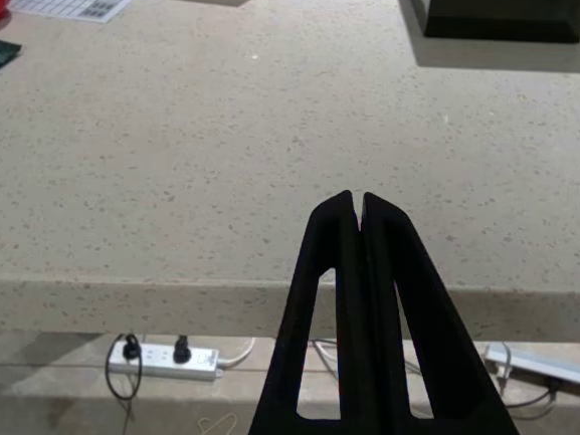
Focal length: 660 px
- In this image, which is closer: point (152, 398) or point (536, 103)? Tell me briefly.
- Checking point (152, 398) against point (536, 103), the one with less depth is point (536, 103).
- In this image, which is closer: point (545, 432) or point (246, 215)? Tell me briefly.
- Checking point (545, 432) against point (246, 215), the one with less depth is point (246, 215).
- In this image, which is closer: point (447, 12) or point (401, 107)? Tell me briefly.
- Checking point (447, 12) against point (401, 107), the one with less depth is point (401, 107).
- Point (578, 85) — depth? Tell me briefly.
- The range from the camera to point (578, 85) is 491 mm.
